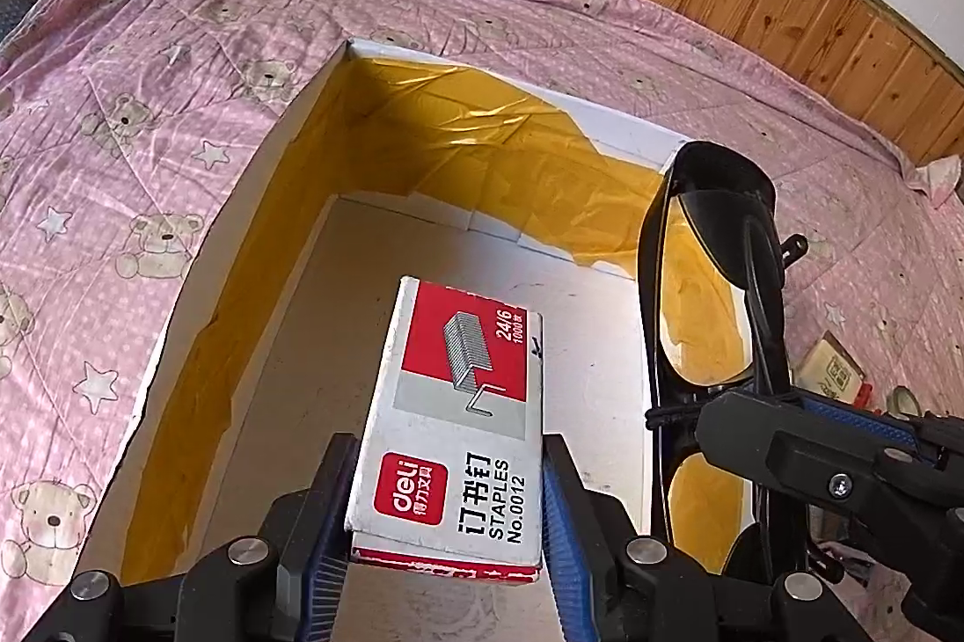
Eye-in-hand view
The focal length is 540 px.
Looking at the picture, what's the actual width of the small red-and-white staple box? A rough figure will do.
37mm.
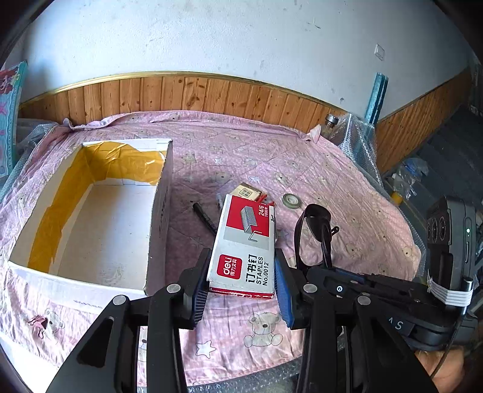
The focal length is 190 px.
Looking at the picture, what's the actual width of the white cardboard box located at (x=242, y=266)? A rough figure will do.
37mm.
